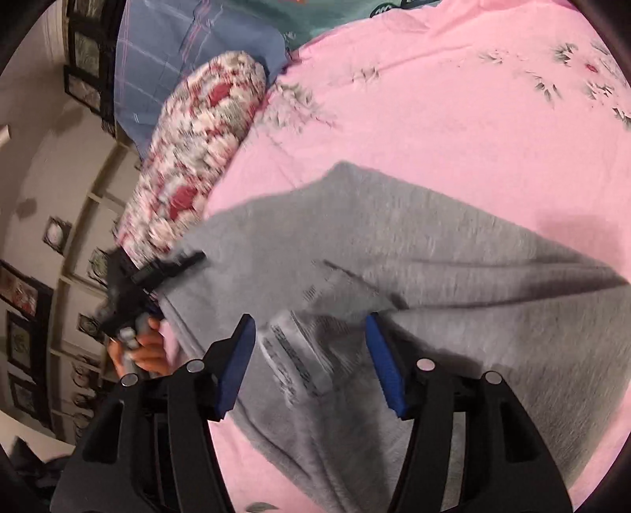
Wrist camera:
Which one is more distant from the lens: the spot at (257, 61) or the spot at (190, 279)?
The spot at (257, 61)
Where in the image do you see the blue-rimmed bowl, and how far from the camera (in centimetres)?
No blue-rimmed bowl in this image
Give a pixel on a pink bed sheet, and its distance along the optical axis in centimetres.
(434, 98), 18.8 centimeters
